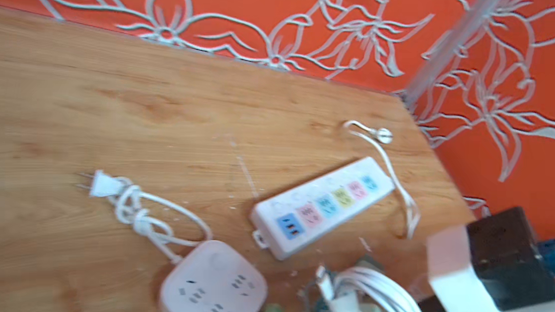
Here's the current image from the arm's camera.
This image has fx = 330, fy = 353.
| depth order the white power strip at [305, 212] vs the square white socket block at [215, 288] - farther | the white power strip |
